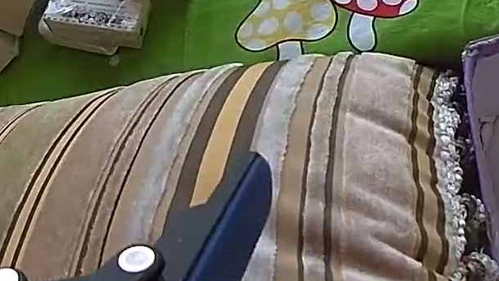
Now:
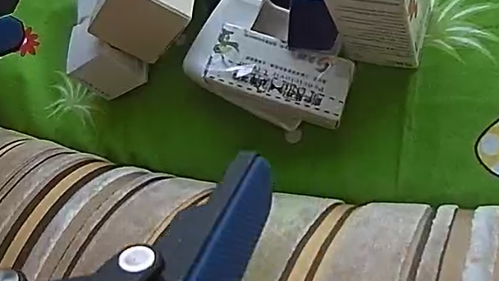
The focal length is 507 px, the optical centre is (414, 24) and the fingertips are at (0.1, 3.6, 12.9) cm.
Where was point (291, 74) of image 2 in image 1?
[101, 6]
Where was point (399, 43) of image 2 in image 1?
out of view
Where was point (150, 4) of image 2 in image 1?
out of view
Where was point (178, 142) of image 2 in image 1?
[37, 88]
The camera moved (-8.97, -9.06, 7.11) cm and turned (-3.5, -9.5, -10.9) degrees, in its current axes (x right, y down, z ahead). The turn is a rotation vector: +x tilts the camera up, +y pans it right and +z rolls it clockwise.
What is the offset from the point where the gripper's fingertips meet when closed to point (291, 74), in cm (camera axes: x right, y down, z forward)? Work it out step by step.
Match in image 1: (101, 6)
Lens distortion: too large to triangulate
Estimated depth ≈ 25.0 cm
Right of the camera ≈ -6.3 cm
Down from the camera ≈ 2.5 cm
From the fingertips = (right, down, depth) - fingertips = (-6.3, 2.5, 25.0) - (0.1, 3.6, 12.9) = (-6.4, -1.1, 12.1) cm
Is that point where the fingertips would close? no
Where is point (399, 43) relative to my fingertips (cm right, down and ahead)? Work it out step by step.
Match in image 1: out of view, so can't triangulate
Estimated depth ≈ 25.2 cm
Right of the camera = (x - centre x) · depth / focal length = (399 - 414) · 25.2 / 507 = -0.7 cm
Down from the camera = (y - centre y) · depth / focal length = (43 - 24) · 25.2 / 507 = 0.9 cm
From the fingertips = (right, down, depth) - fingertips = (-0.7, 0.9, 25.2) - (0.1, 3.6, 12.9) = (-0.8, -2.7, 12.3) cm
Is that point where the fingertips would close? no
